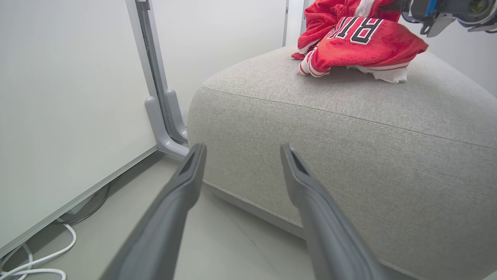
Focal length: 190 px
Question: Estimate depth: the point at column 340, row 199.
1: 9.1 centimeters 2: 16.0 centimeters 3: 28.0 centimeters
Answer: 3: 28.0 centimeters

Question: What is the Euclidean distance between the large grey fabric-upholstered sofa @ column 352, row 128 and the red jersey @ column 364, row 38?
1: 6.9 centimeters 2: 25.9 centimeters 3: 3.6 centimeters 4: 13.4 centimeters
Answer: 4: 13.4 centimeters

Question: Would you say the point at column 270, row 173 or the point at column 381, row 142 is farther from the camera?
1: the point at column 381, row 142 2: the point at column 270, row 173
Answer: 2: the point at column 270, row 173

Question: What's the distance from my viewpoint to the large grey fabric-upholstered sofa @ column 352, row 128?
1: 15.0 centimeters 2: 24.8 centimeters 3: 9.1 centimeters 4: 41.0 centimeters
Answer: 2: 24.8 centimeters

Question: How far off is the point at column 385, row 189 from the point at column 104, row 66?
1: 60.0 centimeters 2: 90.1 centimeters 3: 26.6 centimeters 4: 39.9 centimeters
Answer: 1: 60.0 centimeters

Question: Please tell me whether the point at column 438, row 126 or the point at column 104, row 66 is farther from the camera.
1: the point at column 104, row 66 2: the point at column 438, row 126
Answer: 1: the point at column 104, row 66

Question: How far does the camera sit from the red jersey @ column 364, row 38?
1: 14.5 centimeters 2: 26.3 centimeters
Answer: 2: 26.3 centimeters

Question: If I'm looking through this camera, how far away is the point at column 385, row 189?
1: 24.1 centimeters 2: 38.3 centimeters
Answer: 1: 24.1 centimeters

